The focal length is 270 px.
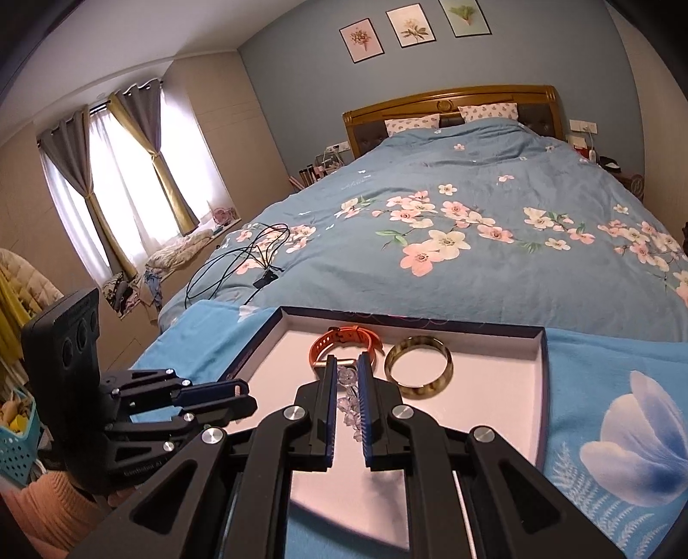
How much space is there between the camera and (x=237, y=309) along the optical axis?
41.9 cm

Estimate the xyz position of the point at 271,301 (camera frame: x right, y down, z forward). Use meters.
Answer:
(-0.155, 0.008, 0.542)

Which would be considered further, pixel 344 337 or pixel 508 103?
pixel 508 103

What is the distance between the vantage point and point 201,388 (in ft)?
0.540

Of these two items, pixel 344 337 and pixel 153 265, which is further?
pixel 153 265

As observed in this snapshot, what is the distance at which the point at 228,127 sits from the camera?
199.2 cm

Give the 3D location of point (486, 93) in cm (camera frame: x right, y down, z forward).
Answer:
(99.8, -144.4, 124.7)

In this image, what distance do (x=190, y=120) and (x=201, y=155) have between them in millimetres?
394

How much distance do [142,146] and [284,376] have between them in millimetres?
2654

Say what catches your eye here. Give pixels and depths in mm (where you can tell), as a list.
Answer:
- bangle (419,368)
- watch (344,338): 280 mm
- clear crystal bead strand (347,400)

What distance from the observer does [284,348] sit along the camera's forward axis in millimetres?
309

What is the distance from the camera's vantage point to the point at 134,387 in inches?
5.89

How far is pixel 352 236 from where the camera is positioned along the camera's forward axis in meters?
0.581

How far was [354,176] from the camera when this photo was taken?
4.116 ft

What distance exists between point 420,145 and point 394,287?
1.426m

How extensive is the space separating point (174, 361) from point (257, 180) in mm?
2517

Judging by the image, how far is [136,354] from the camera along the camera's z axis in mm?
1536
